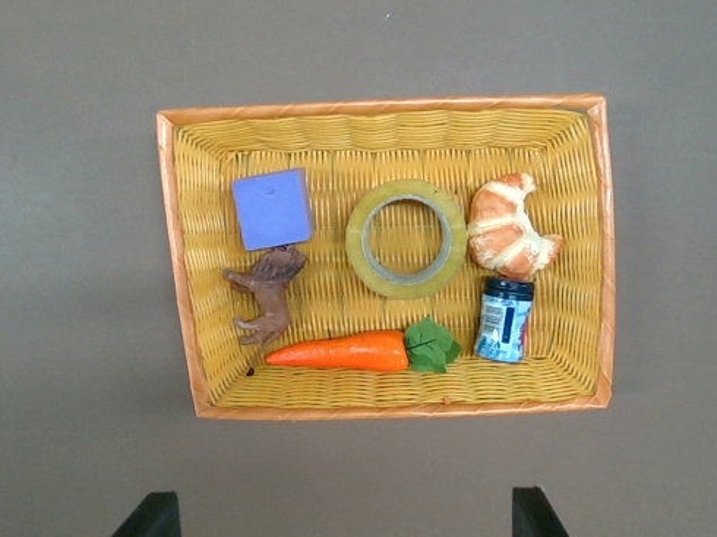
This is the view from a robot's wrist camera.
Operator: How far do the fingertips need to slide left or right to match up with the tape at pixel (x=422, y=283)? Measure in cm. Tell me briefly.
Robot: Maybe 5.0 centimeters right.
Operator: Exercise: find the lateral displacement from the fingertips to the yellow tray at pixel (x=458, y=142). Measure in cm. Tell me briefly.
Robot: Probably 8.5 centimeters right.
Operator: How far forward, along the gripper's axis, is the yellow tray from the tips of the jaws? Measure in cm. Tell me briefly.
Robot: Around 39.7 centimeters to go.
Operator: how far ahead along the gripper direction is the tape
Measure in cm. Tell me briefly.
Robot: About 38.4 centimeters.
